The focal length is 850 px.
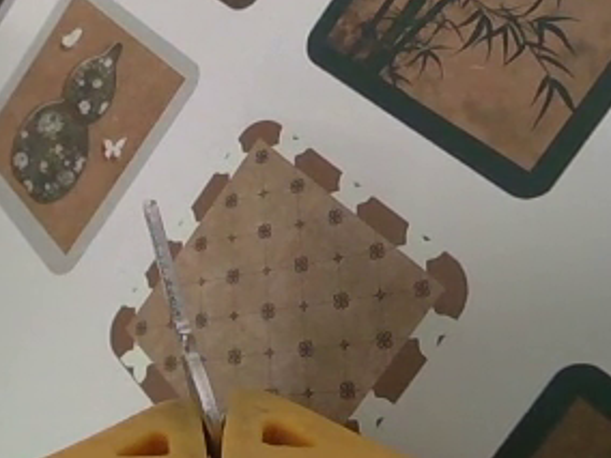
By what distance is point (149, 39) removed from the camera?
127 mm

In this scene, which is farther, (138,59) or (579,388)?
(138,59)

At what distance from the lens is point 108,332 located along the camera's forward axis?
119mm

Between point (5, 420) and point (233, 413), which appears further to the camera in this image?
point (5, 420)

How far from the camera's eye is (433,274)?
0.092 metres

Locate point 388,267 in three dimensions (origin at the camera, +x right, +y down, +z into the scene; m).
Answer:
(0.009, 0.004, 0.095)

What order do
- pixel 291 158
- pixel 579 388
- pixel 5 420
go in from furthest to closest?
pixel 5 420 → pixel 291 158 → pixel 579 388

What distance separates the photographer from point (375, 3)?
0.108 meters

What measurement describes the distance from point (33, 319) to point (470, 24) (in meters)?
0.077

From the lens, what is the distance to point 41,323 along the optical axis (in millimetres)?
127

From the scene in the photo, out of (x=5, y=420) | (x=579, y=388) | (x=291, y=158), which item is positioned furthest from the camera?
(x=5, y=420)

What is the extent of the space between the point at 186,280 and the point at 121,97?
1.30 inches

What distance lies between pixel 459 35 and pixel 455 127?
0.49 inches

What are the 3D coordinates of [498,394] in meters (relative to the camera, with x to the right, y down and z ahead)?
(0.018, 0.016, 0.086)

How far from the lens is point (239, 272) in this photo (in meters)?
0.108

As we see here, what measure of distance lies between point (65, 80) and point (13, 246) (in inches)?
1.11

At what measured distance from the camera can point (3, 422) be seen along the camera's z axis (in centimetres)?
12.6

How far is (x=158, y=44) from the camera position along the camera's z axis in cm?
12.6

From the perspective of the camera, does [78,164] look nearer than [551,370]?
No

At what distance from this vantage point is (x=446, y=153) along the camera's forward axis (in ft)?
0.314

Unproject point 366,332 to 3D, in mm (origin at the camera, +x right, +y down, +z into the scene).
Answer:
(6, 11, 95)

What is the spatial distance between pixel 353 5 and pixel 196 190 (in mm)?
33

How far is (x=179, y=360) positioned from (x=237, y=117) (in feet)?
0.109
